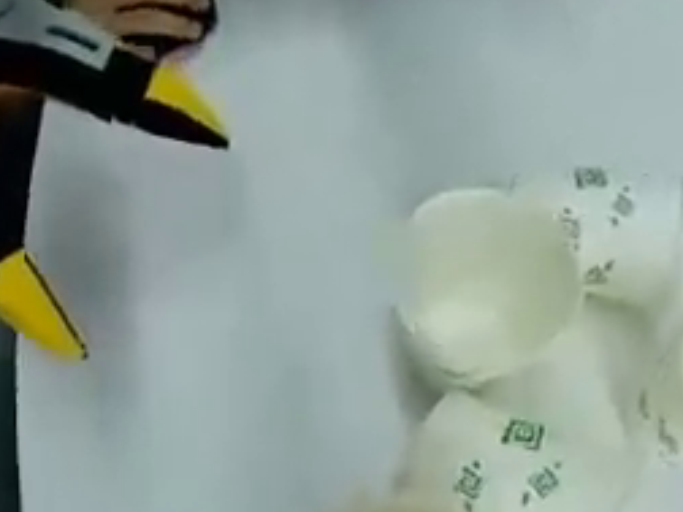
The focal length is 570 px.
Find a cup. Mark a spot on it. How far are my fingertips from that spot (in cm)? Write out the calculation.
Where the fingertips would meet: at (425, 487), depth ≈ 12.8 cm
Cup: at (489, 299), depth ≈ 21.2 cm
Forward = object depth - fingertip depth = 21.2 - 12.8 = 8.4 cm
Right of the fingertips ≈ 3.1 cm
Down from the fingertips ≈ -3.9 cm
Straight-line distance = √(forward² + right² + down²) = √(8.4² + 3.1² + (-3.9)²) = 9.8 cm
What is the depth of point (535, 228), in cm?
21.9
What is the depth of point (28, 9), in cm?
19.9
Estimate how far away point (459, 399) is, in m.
0.218
